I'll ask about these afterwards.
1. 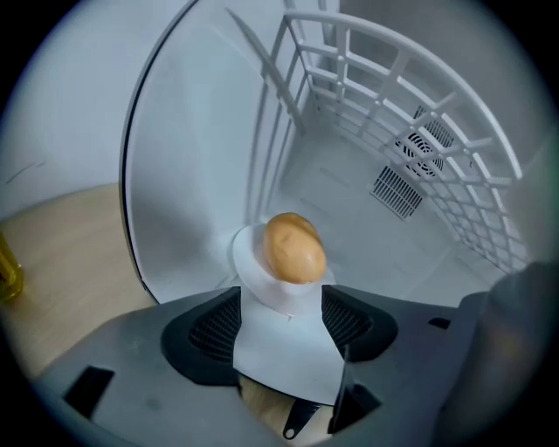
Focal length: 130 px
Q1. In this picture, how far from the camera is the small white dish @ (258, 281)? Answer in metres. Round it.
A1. 0.13 m.

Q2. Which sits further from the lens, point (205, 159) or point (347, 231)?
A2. Point (347, 231) is deeper.

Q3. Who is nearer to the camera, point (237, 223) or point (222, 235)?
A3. Point (222, 235).

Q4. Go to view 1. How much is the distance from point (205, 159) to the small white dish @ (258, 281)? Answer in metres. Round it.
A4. About 0.12 m.

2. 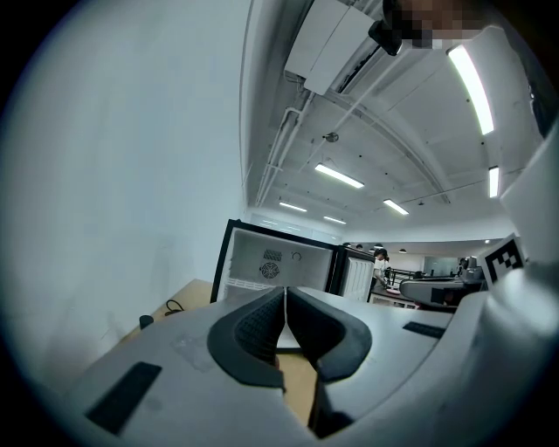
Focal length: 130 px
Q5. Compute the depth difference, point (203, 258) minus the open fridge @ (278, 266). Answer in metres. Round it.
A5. The gap is 0.44 m.

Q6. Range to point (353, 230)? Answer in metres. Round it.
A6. Depth: 5.33 m.

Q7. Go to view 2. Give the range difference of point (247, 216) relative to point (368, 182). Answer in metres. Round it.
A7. That's about 1.61 m.

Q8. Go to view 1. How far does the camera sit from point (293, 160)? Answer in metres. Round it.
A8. Maybe 0.19 m.

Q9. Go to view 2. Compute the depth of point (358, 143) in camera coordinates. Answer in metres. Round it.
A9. About 2.17 m from the camera.

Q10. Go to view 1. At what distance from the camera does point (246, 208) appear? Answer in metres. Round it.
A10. It's about 0.16 m away.

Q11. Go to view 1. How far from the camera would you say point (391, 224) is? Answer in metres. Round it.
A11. Around 0.17 m.

